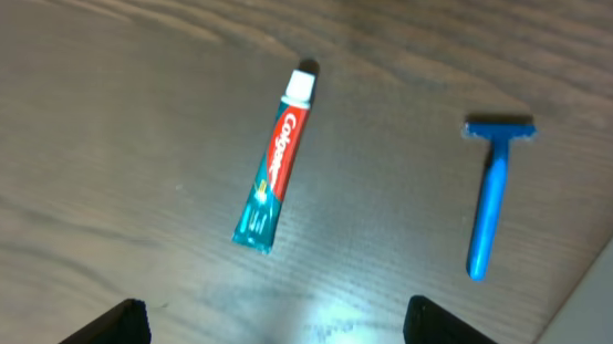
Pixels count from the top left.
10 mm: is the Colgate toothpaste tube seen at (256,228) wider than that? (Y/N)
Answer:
Y
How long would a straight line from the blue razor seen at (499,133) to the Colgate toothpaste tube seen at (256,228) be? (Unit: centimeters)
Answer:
18.4
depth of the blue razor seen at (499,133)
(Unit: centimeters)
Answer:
23.6
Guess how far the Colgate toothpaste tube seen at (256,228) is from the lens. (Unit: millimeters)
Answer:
288
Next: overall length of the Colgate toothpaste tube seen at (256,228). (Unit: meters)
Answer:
0.140
